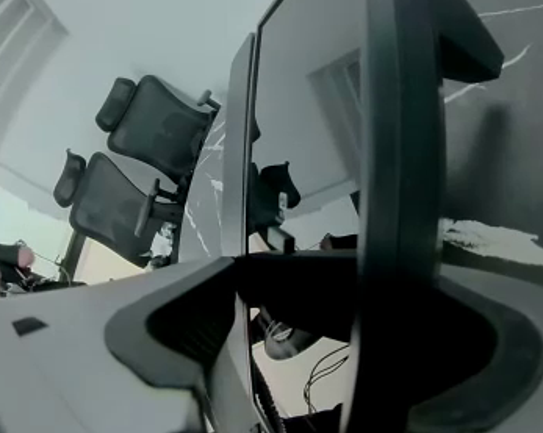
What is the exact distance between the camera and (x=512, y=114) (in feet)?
0.25

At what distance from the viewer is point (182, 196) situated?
1203 mm

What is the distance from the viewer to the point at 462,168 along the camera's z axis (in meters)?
0.10

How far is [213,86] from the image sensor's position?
113.1cm

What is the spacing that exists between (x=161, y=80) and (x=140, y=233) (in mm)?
966

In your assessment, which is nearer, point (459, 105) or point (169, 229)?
point (459, 105)

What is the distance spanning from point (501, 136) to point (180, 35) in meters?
1.11

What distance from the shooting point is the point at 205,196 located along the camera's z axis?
33.1cm

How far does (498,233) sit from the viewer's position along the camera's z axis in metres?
0.08

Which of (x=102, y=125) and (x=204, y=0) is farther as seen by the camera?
(x=102, y=125)

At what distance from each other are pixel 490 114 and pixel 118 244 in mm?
1495

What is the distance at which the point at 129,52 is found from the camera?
1028mm

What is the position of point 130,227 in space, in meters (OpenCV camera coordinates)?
(-0.735, 0.086, 1.214)

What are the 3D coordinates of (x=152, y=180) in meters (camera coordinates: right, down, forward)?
(-0.728, -0.189, 1.401)

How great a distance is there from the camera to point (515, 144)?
0.07 metres

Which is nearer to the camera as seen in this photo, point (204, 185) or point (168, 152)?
point (204, 185)

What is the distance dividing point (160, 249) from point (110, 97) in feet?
2.99

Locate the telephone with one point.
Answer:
[396,111]
